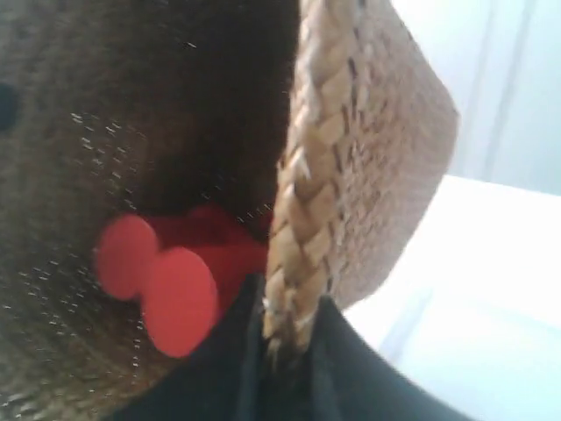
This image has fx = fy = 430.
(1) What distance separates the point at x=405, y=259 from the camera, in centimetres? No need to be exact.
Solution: 56 centimetres
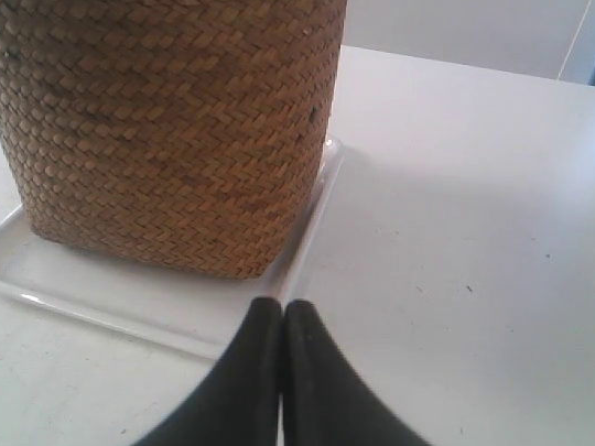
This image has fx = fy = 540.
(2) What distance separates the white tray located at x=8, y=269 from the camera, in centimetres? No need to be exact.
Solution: 36 centimetres
